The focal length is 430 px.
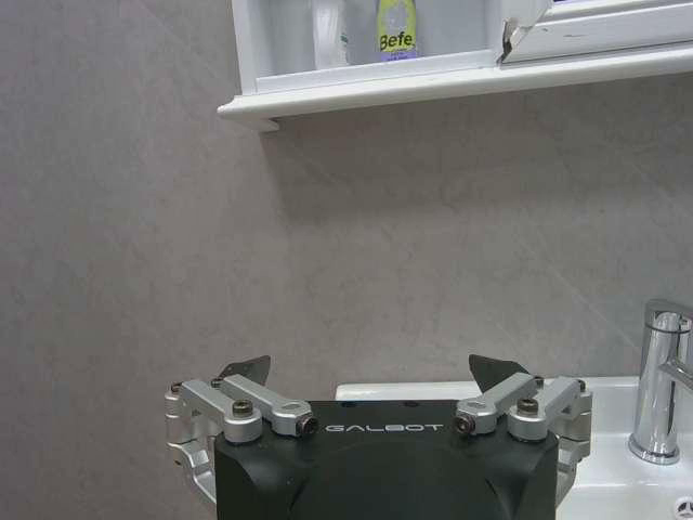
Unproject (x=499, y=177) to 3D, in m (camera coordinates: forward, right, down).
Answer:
(0.542, 0.194, -0.113)

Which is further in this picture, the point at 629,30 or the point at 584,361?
the point at 584,361

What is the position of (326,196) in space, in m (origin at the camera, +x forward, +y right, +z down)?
(0.577, -0.029, -0.093)

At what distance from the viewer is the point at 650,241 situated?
1.743 feet

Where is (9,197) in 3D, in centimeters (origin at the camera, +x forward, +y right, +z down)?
(64.2, -51.7, -10.3)

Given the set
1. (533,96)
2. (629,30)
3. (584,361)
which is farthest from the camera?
(584,361)

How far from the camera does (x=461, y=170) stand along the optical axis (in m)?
0.547

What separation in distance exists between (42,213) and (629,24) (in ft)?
2.565

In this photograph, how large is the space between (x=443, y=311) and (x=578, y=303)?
176mm

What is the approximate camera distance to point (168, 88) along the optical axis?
22.85 inches

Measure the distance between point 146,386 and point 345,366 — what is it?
322 millimetres

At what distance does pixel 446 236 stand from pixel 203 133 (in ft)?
1.186

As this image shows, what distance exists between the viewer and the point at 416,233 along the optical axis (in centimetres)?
56.9

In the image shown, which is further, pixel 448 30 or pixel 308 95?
pixel 448 30

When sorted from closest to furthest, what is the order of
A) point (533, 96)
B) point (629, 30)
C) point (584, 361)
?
point (629, 30), point (533, 96), point (584, 361)

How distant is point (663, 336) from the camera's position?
461mm

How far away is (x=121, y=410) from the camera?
681mm

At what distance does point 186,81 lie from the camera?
575mm

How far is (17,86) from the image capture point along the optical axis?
0.610m

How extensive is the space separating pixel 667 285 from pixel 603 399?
167 millimetres

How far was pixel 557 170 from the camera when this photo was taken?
0.531m

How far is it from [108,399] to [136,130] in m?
0.425

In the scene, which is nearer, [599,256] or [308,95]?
[308,95]
